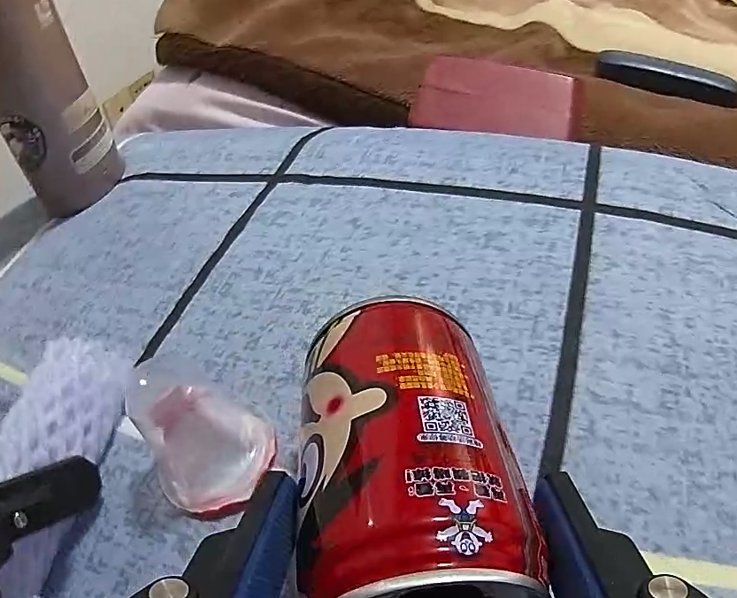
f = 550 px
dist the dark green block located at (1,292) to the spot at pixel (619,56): not in this picture
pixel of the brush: no brush visible
pixel of the red cartoon can: (415,472)
dark case position in the image: (667,79)
closer to camera (the spot at pixel (318,276) vs the pink box): the spot at pixel (318,276)
sensor-to-grey thermos distance: 25cm
